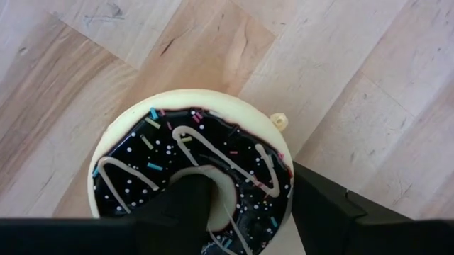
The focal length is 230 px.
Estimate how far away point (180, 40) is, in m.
0.10
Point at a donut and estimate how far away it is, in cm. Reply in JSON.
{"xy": [191, 132], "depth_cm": 7.6}
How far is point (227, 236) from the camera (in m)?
0.09
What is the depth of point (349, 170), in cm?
12.7
